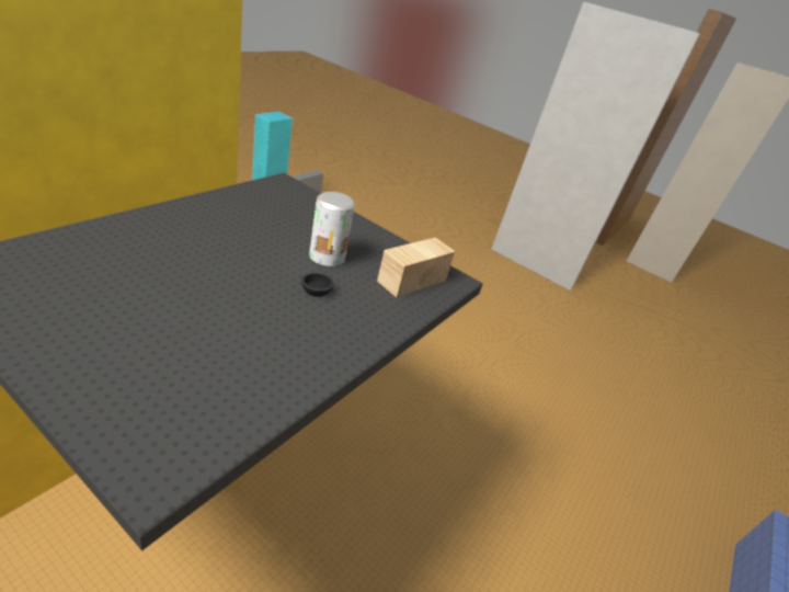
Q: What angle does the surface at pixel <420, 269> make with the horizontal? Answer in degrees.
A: approx. 90°
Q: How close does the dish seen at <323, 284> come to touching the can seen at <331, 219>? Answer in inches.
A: approx. 1.9 inches
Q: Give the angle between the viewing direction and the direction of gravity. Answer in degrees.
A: approx. 56°
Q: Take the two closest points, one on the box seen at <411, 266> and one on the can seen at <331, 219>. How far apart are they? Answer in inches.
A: approx. 3.0 inches
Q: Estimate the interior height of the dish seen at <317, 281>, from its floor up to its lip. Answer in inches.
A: approx. 0.6 inches
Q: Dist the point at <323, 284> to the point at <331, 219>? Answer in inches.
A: approx. 4.4 inches
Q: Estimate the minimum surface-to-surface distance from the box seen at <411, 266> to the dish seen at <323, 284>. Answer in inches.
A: approx. 3.7 inches
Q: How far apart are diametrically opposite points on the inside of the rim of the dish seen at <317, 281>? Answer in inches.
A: approx. 1.8 inches
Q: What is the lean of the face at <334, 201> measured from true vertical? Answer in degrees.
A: approx. 89°
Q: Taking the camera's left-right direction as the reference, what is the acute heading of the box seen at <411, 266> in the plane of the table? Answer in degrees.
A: approx. 41°
